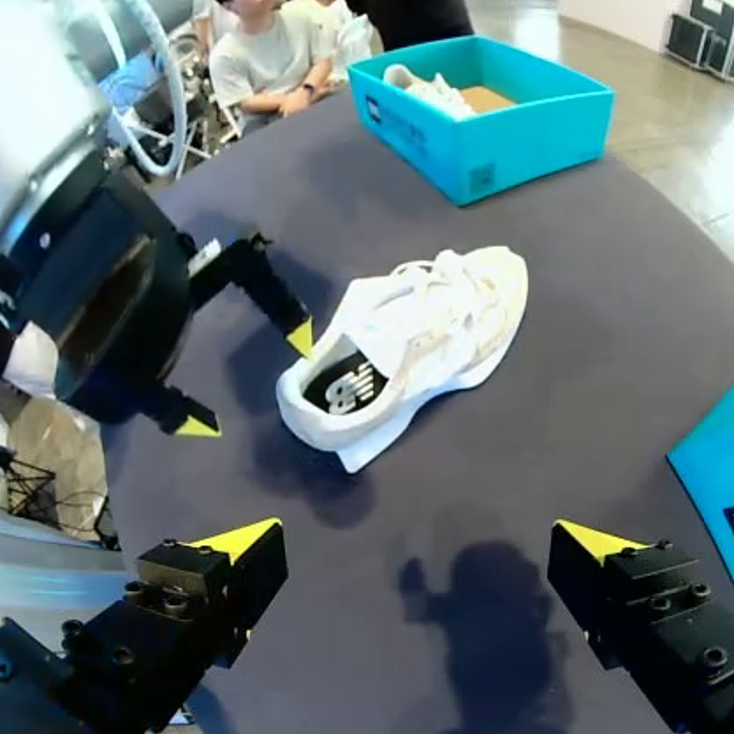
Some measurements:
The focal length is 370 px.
1. Edge to edge, how wide is the white shoe at [419, 333]? [cm]
Around 12 cm across.
